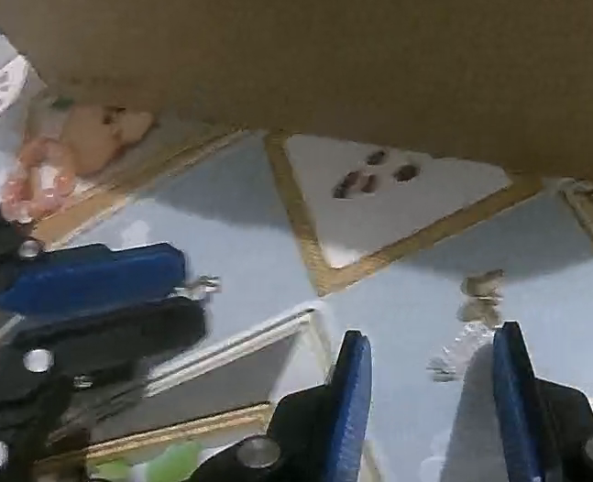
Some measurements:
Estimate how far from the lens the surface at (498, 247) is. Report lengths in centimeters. 13.7 centimeters
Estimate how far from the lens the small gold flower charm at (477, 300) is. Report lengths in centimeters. 13.3 centimeters
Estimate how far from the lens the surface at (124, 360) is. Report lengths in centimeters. 14.3 centimeters
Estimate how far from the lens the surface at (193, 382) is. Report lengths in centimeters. 15.9 centimeters
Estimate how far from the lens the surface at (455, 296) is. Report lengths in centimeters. 13.6 centimeters
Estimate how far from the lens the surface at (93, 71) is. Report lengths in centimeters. 22.0 centimeters
